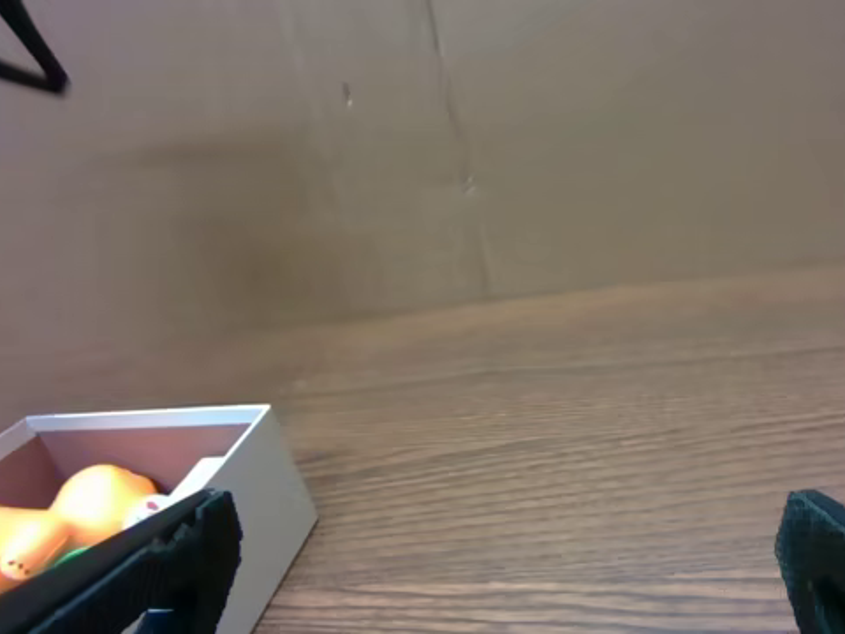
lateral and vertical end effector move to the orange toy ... left: 27.8cm, then down: 17.5cm
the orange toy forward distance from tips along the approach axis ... 16.0cm
